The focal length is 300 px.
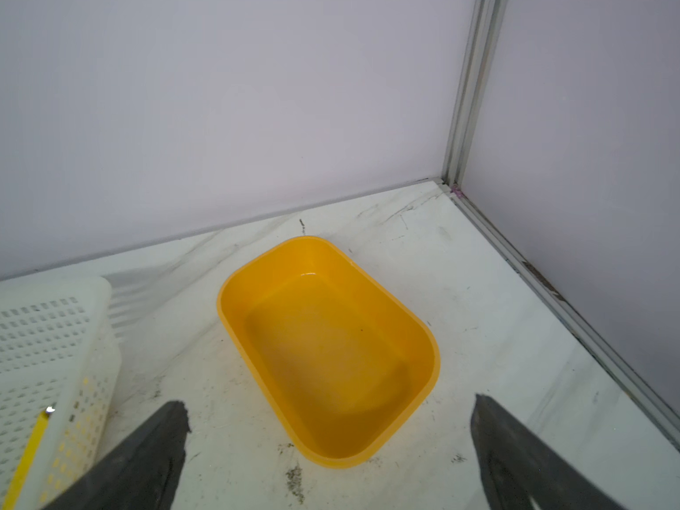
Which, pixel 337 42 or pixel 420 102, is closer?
pixel 337 42

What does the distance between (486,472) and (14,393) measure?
511mm

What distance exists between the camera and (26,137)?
384 millimetres

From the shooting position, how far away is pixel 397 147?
0.564m

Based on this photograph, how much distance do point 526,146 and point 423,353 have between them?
1.127 feet

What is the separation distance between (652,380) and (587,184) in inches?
8.86

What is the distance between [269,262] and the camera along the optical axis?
396 millimetres

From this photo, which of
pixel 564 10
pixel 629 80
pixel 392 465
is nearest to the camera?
pixel 392 465

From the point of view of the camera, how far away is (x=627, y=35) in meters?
0.308

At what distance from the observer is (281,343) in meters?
0.374

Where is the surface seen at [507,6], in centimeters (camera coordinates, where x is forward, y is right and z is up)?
(42.7, 23.9, 33.5)

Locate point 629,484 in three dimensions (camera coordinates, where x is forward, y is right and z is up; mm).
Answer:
(281, 253, -188)

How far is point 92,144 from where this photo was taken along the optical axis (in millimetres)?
411

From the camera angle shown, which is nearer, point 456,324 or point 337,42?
point 456,324

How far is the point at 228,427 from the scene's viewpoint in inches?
12.43

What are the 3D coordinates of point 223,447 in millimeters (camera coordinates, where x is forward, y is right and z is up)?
(305, -120, -184)

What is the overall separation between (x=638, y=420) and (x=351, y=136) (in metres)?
0.491

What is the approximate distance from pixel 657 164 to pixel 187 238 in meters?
0.629

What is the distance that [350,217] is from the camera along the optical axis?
1.753 ft

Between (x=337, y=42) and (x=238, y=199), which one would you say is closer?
(x=337, y=42)

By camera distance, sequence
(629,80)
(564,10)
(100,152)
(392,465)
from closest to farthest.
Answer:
(392,465) < (629,80) < (564,10) < (100,152)

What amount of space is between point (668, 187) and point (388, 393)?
0.342 m

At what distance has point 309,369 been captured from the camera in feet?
1.156
